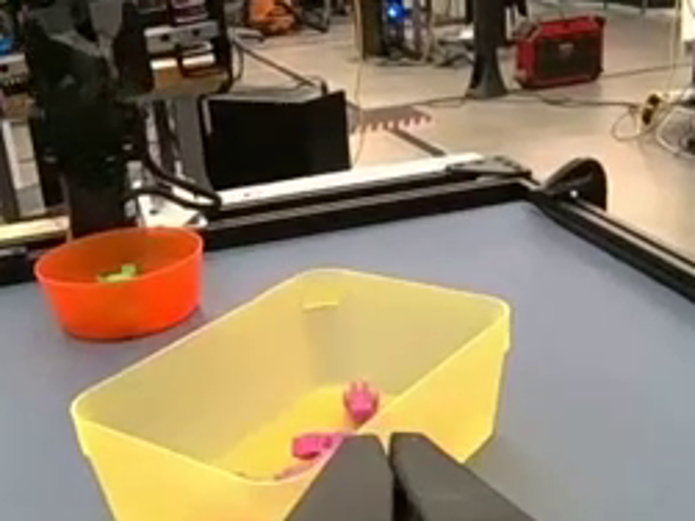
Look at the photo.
I want to know how far the point at (209, 394) is from the camera. Report lengths in m.
Answer:
Maybe 0.444 metres.
Which is further into the scene, the point at (128, 350) or the point at (488, 101)?
Answer:
The more distant is the point at (488, 101).
Next, the distance between the point at (488, 101) and the point at (62, 139). Report lengths in m.
Answer:
I get 4.934 metres.
Depth to the point at (632, 231), please. Report lengths in m.
Answer:
Close to 0.670 metres.
Depth estimate for the point at (62, 139), please. Report lengths in m.
Answer:
Maybe 0.696 metres.
Depth order question: does the point at (51, 65) come after the point at (200, 444) going away from the camera? True or false?
Answer:
true
